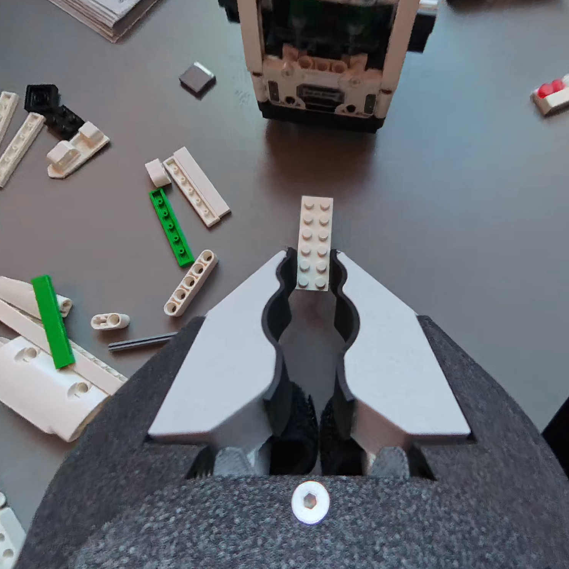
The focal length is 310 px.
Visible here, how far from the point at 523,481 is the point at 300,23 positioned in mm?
176

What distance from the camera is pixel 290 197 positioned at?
0.179m

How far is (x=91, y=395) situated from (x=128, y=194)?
4.32 inches

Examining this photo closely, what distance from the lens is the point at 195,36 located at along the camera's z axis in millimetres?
204

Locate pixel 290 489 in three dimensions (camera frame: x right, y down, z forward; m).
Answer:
(0.001, 0.034, 0.051)

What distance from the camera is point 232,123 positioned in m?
0.191

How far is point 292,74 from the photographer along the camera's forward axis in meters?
0.148

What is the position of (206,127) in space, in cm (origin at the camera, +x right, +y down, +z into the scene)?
(-4.5, -9.4, 19.2)

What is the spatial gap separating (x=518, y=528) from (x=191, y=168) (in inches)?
7.73

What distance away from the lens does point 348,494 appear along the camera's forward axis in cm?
4.9

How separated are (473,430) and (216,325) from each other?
0.072 m

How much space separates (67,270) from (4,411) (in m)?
0.076

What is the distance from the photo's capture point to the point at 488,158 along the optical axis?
171 millimetres

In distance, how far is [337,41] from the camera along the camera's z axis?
0.137 metres

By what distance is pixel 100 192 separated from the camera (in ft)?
0.624

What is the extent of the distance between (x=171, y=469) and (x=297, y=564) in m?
0.029

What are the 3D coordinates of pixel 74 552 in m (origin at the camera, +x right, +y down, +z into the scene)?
(-0.032, 0.041, 0.051)

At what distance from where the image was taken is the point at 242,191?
18.2cm
